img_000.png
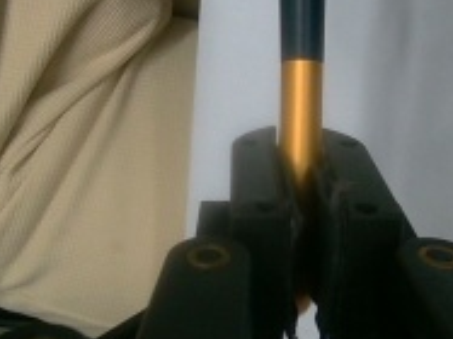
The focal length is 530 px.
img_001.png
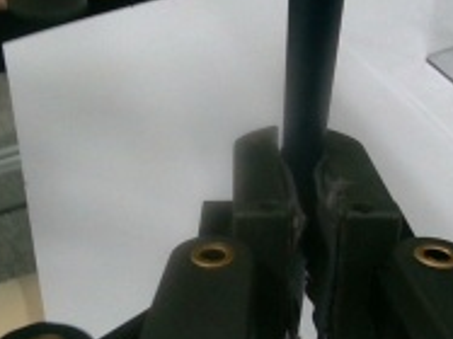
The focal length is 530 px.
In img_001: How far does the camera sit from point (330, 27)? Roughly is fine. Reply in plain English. Approximately 3 in.
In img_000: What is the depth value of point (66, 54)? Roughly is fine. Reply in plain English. The depth is 10 in.
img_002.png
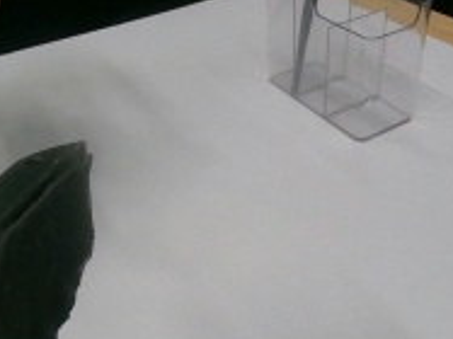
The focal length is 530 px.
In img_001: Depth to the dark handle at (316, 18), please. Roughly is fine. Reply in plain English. Close to 3 in.
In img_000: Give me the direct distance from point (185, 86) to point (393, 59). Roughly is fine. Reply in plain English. Straight line: 5 in.
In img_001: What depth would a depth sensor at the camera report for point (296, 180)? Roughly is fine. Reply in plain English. Roughly 4 in.
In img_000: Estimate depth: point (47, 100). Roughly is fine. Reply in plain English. Around 11 in.
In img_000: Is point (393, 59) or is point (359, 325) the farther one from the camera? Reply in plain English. It's point (393, 59).
